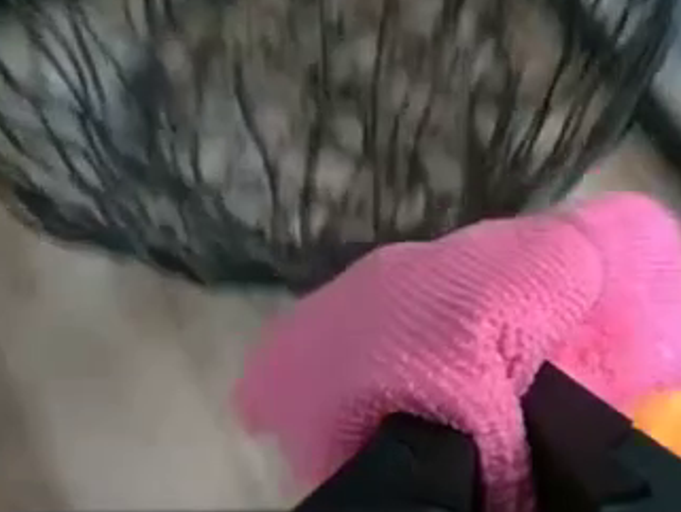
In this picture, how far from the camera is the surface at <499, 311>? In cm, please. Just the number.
8.9
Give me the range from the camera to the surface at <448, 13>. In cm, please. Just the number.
38.2
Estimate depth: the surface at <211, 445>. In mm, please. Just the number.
312
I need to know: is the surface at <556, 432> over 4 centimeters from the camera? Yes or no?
Yes.
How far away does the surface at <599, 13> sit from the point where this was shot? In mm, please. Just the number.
365
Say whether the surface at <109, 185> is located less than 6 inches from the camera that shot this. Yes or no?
No.
